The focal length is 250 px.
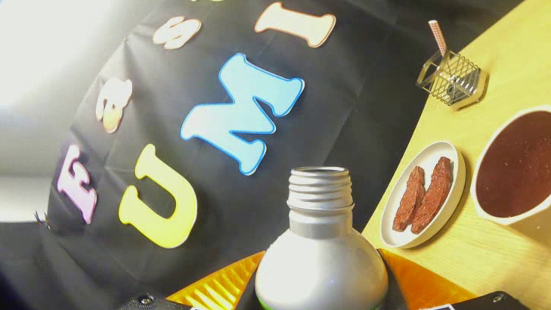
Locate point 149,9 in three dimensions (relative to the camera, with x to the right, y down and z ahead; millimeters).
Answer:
(-688, -813, 913)

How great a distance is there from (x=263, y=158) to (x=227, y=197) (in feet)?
0.503

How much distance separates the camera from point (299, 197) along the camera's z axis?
0.337 feet

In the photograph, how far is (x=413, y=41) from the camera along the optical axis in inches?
25.66

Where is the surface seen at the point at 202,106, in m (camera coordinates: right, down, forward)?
(-0.219, -0.160, 0.704)

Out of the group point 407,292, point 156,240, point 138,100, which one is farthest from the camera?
point 138,100

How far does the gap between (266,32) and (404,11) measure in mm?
503

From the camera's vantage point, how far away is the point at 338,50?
67.7cm

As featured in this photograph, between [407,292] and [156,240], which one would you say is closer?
[407,292]

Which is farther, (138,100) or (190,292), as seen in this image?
(138,100)

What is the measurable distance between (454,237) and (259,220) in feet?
1.605

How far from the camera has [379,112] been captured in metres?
0.625

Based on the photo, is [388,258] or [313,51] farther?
[313,51]

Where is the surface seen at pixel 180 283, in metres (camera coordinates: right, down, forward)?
(-0.313, 0.438, 0.623)

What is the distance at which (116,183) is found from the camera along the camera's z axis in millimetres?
720

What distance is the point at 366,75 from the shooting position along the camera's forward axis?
64.9 cm

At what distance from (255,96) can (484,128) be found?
56.8cm

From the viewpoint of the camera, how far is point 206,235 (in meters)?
0.637

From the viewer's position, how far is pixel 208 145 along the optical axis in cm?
67.9

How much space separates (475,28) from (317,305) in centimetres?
92.1

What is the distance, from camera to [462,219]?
212 millimetres

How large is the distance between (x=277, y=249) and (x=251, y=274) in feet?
0.082

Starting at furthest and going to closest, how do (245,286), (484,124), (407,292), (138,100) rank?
(138,100) → (484,124) → (245,286) → (407,292)
